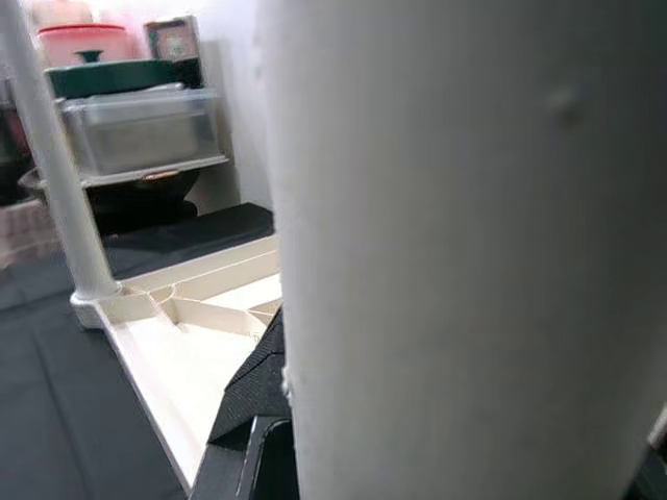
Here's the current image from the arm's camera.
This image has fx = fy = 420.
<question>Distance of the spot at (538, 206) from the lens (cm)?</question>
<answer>4.2 cm</answer>
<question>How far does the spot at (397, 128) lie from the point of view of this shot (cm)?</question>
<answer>4.1 cm</answer>
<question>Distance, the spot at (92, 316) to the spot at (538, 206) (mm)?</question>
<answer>516 mm</answer>
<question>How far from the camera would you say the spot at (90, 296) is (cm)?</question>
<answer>46.9 cm</answer>
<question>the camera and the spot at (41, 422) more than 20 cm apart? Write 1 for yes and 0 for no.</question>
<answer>1</answer>
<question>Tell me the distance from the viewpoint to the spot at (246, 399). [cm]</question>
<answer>6.9 cm</answer>
